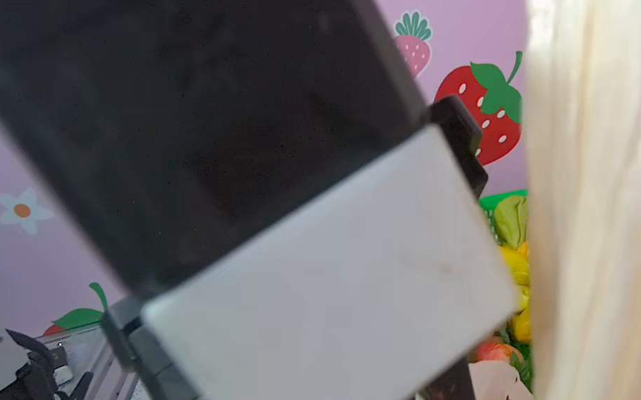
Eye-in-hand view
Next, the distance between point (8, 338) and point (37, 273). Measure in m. About 0.357 metres apart.
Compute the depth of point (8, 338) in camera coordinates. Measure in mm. I'd say 498 millimetres.
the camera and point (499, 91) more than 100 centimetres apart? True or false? false
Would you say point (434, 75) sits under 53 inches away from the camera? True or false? true
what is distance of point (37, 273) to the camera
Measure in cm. The camera is 82.9 centimetres from point (37, 273).
